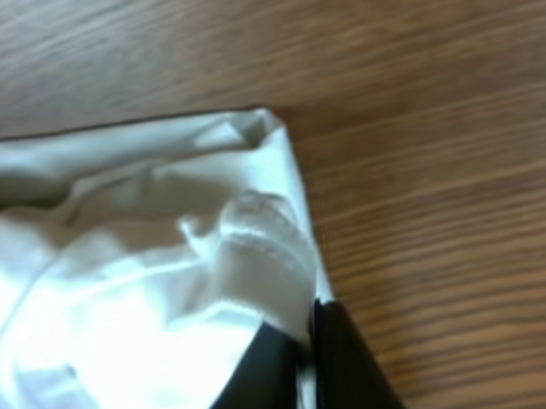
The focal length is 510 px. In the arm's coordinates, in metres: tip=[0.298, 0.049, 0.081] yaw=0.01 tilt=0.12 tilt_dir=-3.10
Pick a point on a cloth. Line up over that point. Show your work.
Cloth: pixel (85, 276)
Going straight down, the gripper lands at: (348, 124)
Gap right in the picture ≈ -0.083 m
Gap up in the picture ≈ -0.041 m
Picture right, in the arm's axes = (cos(yaw), sin(yaw)) = (cos(0.01), sin(0.01)) = (1.000, 0.010)
Picture up, in the arm's axes = (-sin(yaw), cos(yaw)) = (-0.010, 1.000)
Move = gap right × picture right + gap up × picture up = -0.083 × (1.000, 0.010) + (-0.041) × (-0.010, 1.000) = (-0.083, -0.042) m
Target = tip + move = (0.298, 0.049) + (-0.083, -0.042) = (0.215, 0.007) m
Length of the move = √((-0.083)² + (-0.042)²) = 0.093 m
Lined up before the move (within 0.02 m)? 0.093 ≥ 0.02, so no
